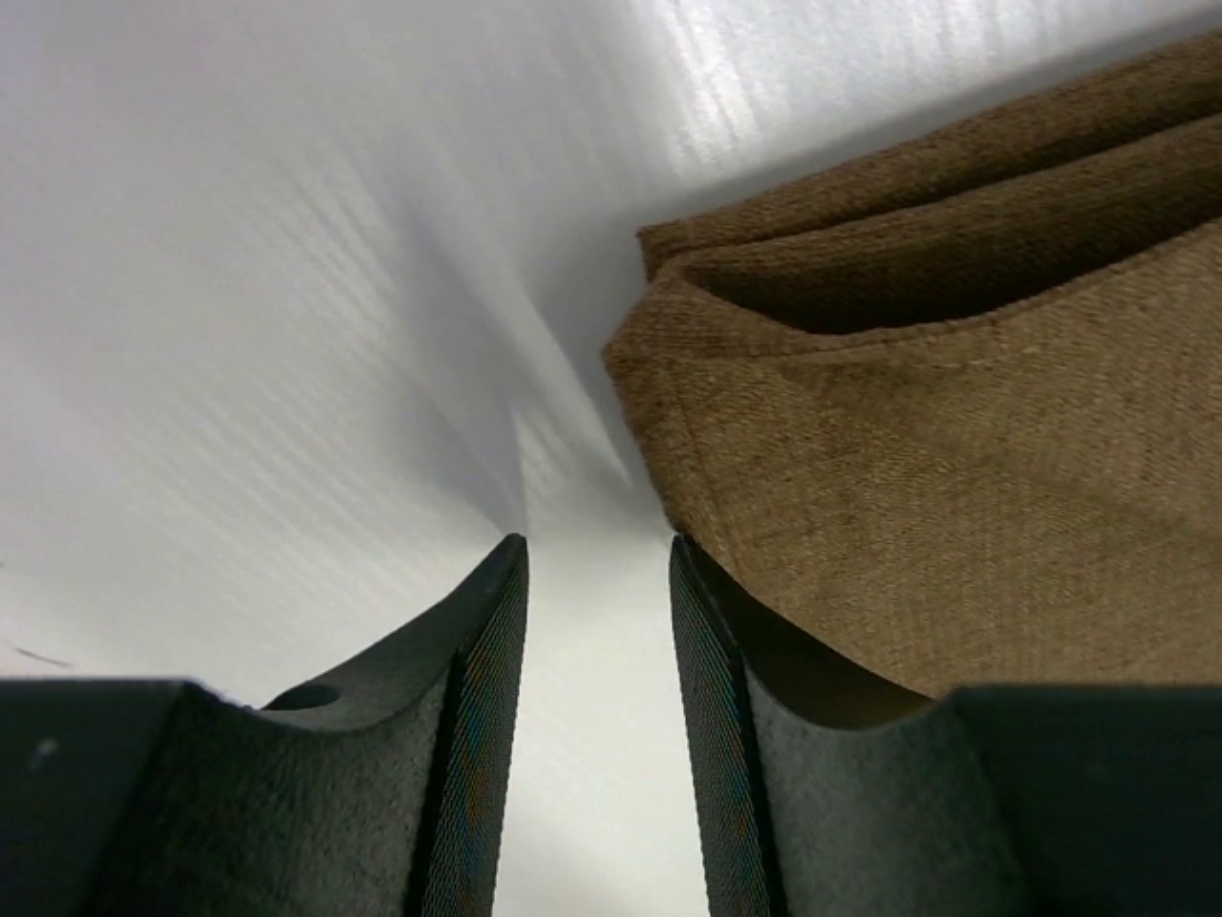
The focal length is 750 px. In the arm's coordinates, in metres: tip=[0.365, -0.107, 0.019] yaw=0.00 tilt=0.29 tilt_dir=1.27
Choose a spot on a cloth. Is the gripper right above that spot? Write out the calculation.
Cloth: pixel (919, 373)
Spot straight below the gripper: (592, 528)
Gap right in the image ≈ 0.056 m
Gap up in the image ≈ 0.040 m
Image right, in the arm's axes = (cos(yaw), sin(yaw)) = (cos(0.00), sin(0.00)) = (1.000, 0.000)
Image up, in the arm's axes = (-sin(yaw), cos(yaw)) = (0.000, 1.000)
Move = gap right * image right + gap up * image up = 0.056 * (1.000, 0.000) + 0.040 * (0.000, 1.000) = (0.056, 0.040) m
New position = tip + move = (0.365, -0.107) + (0.056, 0.040) = (0.421, -0.067) m
Length of the move = sqrt(0.056^2 + 0.040^2) = 0.069 m
Lined up (within 0.02 m)? 0.069 >= 0.02, so no
